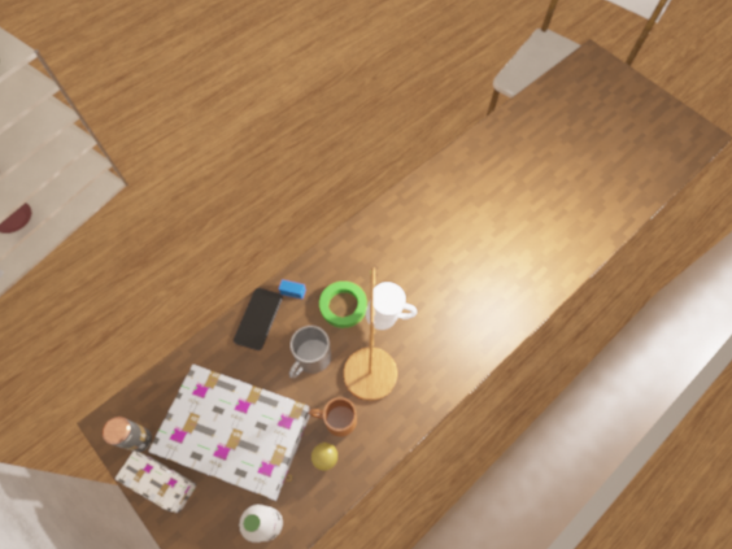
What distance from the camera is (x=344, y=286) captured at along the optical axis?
1345mm

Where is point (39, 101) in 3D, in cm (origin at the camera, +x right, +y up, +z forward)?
(-114.5, 60.6, 192.8)

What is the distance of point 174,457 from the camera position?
1.137 meters

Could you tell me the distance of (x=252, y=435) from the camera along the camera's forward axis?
1157 mm

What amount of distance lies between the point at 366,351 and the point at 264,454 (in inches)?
12.86

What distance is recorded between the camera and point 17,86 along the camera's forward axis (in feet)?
6.393

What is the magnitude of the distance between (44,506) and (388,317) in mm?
847

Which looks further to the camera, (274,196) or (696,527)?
(274,196)

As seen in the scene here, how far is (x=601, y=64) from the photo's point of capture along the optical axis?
1.714 meters

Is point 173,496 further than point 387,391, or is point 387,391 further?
point 387,391

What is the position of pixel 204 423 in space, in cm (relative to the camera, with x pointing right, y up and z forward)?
(-34.8, -32.2, 116.7)

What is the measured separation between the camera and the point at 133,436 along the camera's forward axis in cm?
110.9

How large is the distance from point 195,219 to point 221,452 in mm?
1493

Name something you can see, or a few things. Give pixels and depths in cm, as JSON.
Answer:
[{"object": "mug", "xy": [388, 306], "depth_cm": 116.3}, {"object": "phone", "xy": [257, 318], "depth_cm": 132.4}, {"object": "box", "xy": [232, 431], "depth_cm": 116.0}]

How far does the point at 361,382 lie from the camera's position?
1250 millimetres

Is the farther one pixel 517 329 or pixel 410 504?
pixel 410 504

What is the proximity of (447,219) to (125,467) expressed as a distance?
96.1 centimetres

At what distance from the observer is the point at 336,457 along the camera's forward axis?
1155mm
